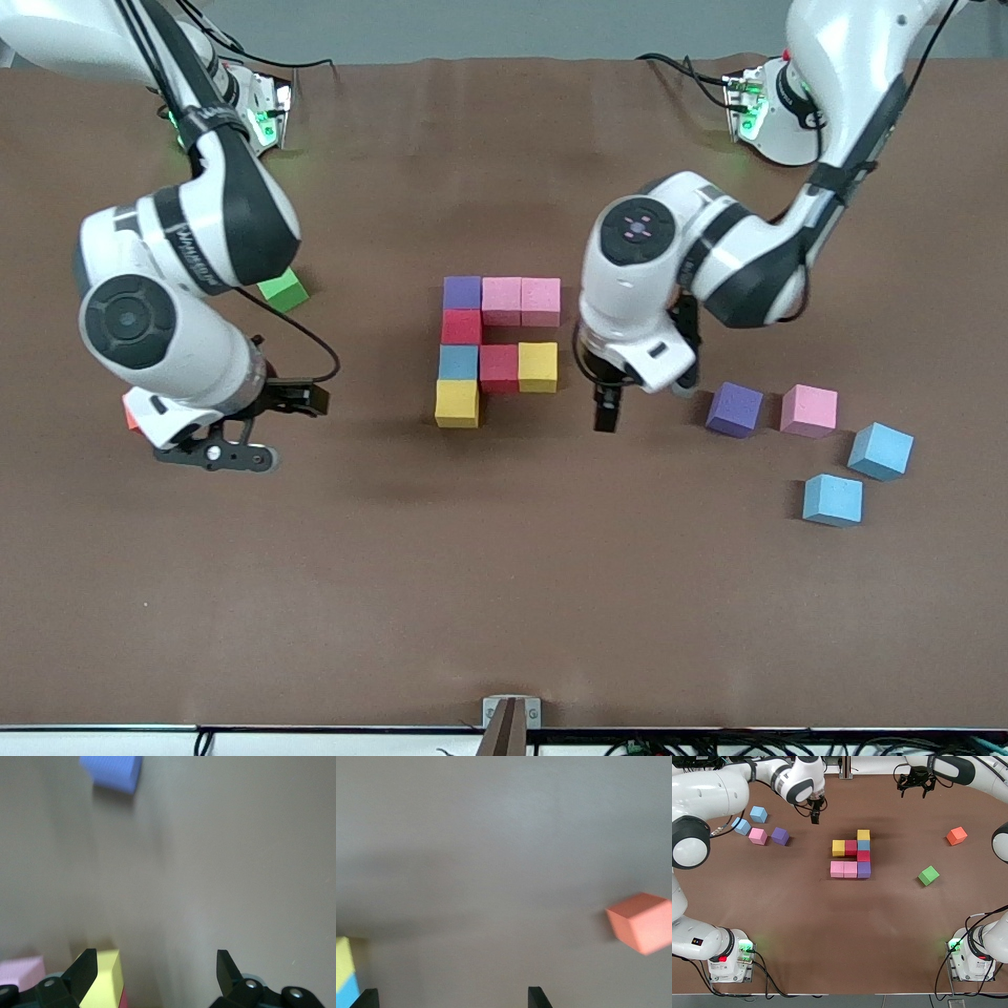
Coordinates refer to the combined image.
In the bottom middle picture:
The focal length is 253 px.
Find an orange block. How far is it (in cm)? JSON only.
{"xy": [644, 922], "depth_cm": 35.0}
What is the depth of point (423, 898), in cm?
38.3
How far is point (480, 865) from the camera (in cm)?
37.5
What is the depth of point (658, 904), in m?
0.350
